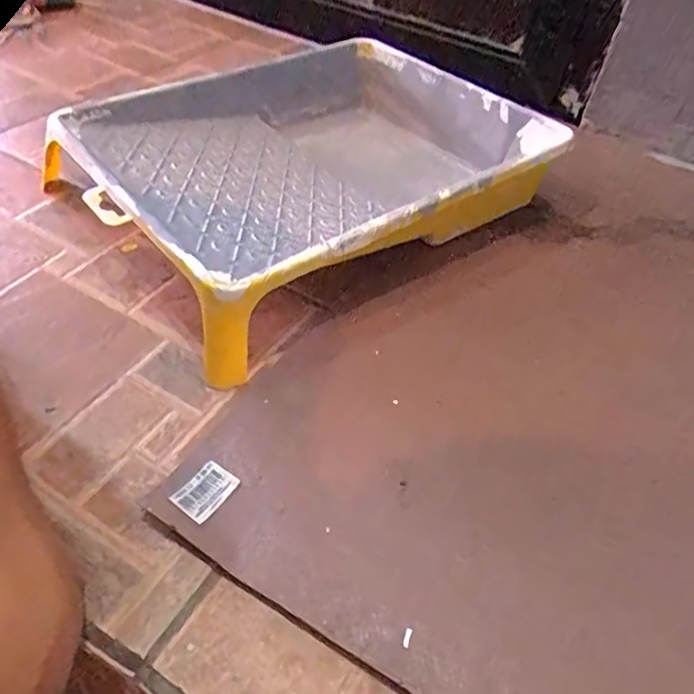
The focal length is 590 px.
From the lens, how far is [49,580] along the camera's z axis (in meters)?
0.226

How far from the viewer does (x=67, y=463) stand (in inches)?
12.01

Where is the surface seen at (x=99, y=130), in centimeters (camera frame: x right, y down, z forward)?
(-18.7, -16.4, 44.9)

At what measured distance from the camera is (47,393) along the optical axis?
0.333 m

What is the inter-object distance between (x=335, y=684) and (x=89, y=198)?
0.309 m

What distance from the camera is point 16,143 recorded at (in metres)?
0.498

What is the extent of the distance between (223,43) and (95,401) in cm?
57.5

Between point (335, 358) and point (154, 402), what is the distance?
0.110 m

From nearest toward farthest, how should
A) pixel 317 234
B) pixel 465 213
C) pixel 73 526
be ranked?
pixel 73 526 < pixel 317 234 < pixel 465 213

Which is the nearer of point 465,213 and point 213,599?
point 213,599

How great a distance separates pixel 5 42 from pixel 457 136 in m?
0.494

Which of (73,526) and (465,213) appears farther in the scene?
(465,213)

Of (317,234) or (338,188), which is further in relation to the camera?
(338,188)

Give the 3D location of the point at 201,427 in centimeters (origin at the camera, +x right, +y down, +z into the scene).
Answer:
(-7.9, 4.4, 32.3)

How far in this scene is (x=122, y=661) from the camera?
0.808ft

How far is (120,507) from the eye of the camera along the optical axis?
288 millimetres

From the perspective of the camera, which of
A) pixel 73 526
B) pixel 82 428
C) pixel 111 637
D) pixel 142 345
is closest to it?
pixel 111 637

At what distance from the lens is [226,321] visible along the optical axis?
319mm

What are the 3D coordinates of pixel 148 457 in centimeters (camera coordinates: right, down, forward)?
(-10.2, 5.7, 30.7)

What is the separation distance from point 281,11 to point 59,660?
0.748m

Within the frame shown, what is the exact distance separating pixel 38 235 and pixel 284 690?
1.122ft

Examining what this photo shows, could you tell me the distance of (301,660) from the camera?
248 millimetres

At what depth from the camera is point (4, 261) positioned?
1.323ft
